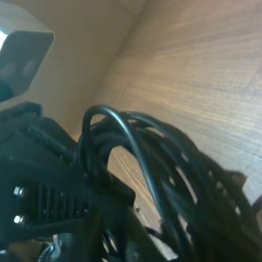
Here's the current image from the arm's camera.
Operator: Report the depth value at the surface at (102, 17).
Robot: Around 79.1 cm.
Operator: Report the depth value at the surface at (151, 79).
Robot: Around 53.4 cm.
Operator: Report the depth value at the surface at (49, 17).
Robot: Around 73.1 cm.
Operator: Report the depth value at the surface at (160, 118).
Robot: Around 43.6 cm.
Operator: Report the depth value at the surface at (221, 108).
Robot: Around 33.0 cm.
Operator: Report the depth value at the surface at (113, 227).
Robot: Around 13.0 cm.
